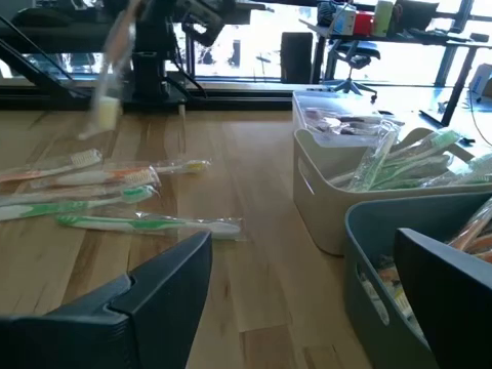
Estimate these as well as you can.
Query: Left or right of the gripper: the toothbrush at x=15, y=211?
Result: left
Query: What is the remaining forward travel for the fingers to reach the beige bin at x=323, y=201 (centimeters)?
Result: 18.2
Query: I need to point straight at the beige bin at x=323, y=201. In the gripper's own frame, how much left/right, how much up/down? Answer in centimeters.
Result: right 3.0, then down 6.5
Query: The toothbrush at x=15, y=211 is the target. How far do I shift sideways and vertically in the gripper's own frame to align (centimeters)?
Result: left 27.6, then down 8.6
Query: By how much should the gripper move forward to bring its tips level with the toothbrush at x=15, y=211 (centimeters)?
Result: 20.5
